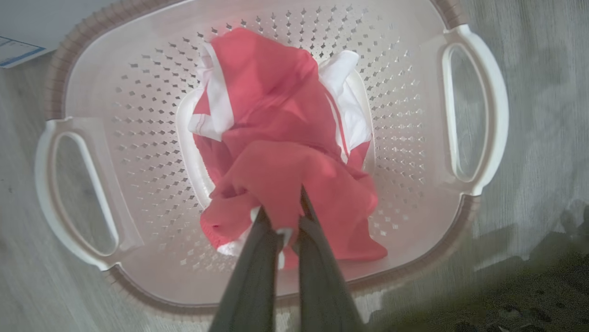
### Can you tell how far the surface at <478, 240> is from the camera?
Its depth is about 37.8 cm.

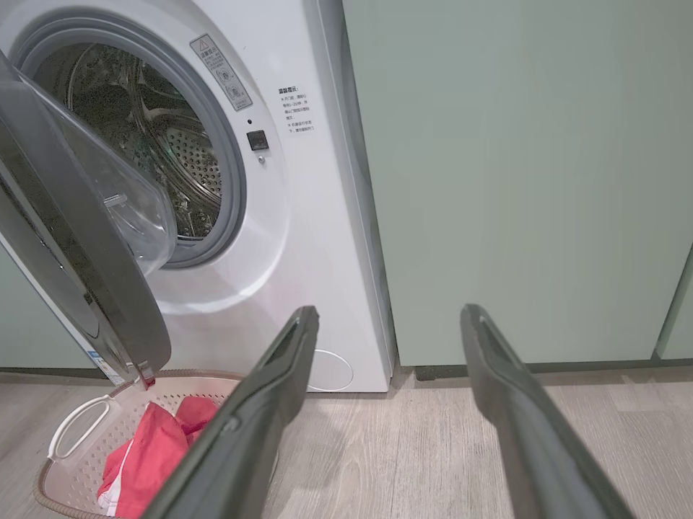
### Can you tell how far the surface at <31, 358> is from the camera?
Its depth is about 85.4 cm.

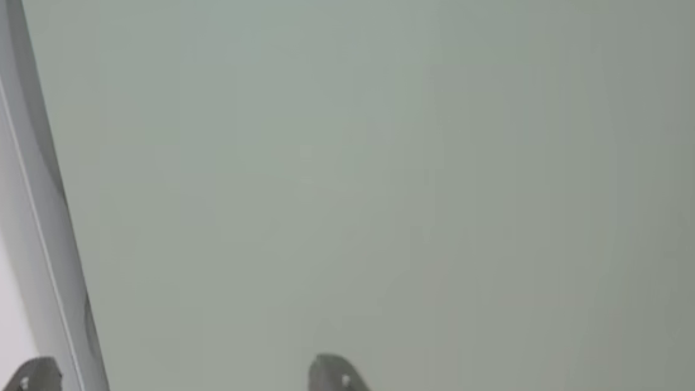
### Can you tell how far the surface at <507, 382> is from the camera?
Its depth is about 41.6 cm.

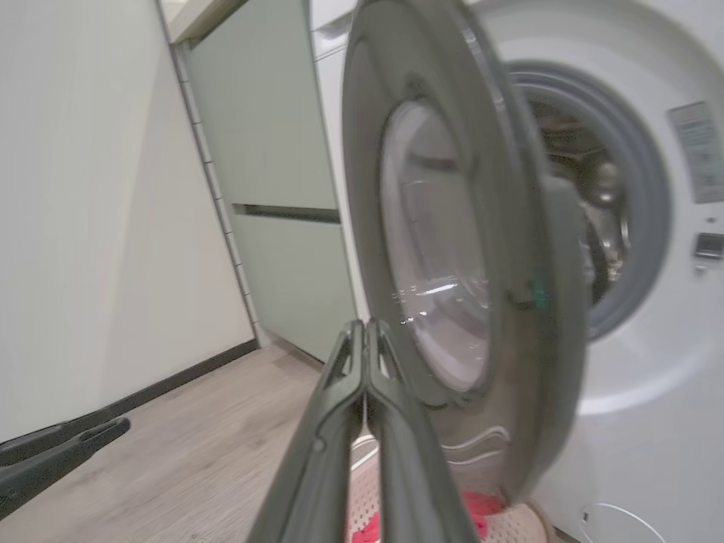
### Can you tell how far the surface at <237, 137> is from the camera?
Its depth is about 100.0 cm.

